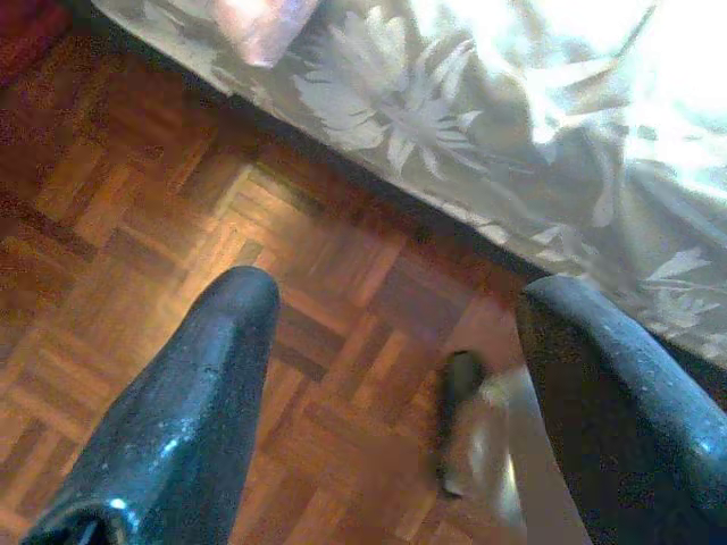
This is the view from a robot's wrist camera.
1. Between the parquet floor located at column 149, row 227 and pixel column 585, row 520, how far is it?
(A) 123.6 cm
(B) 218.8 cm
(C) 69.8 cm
C
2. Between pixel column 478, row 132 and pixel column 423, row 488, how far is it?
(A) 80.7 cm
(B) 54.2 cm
B
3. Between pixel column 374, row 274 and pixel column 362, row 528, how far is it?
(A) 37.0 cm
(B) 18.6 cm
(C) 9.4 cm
A
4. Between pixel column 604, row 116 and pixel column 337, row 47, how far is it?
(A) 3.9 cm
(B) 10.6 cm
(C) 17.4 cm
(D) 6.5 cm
C
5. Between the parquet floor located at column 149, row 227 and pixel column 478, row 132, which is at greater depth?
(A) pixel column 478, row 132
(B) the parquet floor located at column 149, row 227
B
